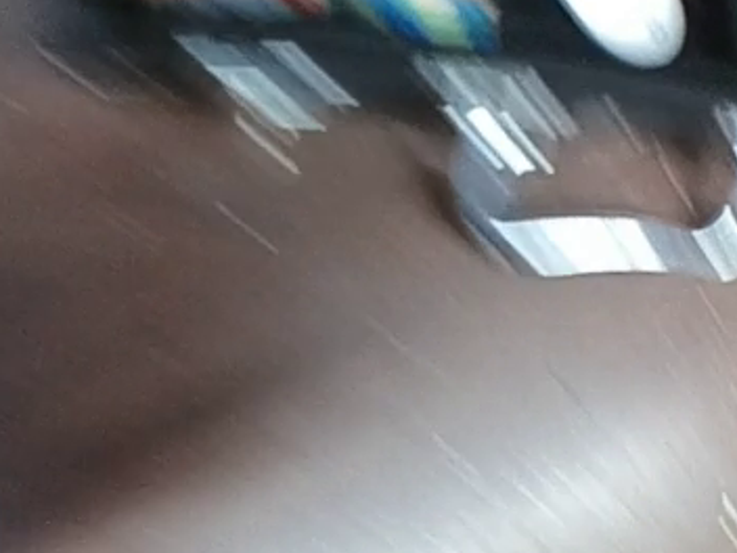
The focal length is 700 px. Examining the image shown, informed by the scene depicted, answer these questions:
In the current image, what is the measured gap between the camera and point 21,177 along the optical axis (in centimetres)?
15.4

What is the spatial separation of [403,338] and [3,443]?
0.103 metres

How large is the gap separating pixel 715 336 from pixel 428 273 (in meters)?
0.105

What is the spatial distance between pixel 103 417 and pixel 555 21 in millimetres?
163

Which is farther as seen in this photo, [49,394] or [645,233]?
[645,233]

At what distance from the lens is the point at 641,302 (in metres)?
0.205

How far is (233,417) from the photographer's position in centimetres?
16.5

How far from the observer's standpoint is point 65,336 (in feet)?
0.508

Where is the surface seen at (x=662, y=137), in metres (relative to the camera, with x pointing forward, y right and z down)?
(0.213, 0.095, -0.046)

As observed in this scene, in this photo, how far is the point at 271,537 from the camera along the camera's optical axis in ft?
0.541

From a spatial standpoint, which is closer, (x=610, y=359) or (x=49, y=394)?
(x=49, y=394)

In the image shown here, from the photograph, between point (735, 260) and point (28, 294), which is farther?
point (735, 260)

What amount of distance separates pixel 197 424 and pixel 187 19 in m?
0.091

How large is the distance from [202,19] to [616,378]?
5.92 inches

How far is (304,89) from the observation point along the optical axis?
155 millimetres

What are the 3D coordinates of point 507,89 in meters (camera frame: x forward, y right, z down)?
(0.163, 0.033, -0.045)

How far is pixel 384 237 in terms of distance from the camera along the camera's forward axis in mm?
181

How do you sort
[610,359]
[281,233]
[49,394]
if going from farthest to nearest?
[610,359], [281,233], [49,394]

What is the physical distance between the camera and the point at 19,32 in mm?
156

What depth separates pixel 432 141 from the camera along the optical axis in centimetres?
18.7

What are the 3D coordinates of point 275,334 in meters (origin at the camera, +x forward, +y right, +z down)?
(0.170, -0.023, 0.014)

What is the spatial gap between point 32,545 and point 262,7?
131 millimetres

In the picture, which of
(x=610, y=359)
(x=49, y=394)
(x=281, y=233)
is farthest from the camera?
(x=610, y=359)
